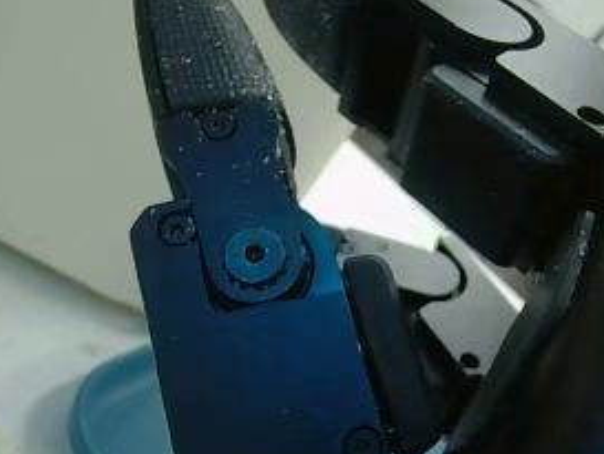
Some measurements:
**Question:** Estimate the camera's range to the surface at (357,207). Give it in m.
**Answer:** 0.458

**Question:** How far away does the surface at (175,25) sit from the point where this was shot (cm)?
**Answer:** 9.1

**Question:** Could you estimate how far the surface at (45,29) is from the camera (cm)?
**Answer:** 24.7

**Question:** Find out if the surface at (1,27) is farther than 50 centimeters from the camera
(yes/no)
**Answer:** No.

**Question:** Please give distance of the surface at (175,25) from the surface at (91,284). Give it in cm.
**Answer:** 21.0

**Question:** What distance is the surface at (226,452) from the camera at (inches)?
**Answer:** 2.8

